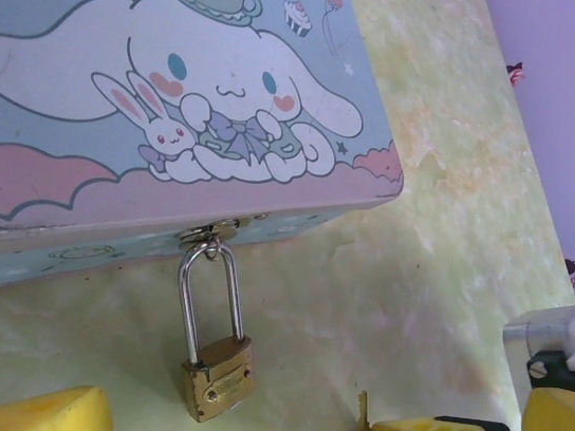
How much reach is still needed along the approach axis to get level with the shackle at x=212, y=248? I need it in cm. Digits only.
6.1
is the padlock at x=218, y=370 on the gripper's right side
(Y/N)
N
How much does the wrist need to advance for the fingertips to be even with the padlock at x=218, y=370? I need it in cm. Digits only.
5.0
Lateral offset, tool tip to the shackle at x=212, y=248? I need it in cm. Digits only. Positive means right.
-3.7
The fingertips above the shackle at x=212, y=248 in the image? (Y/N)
N
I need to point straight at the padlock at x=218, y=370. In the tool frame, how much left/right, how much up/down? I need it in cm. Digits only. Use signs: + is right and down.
(-3.8, 4.7)
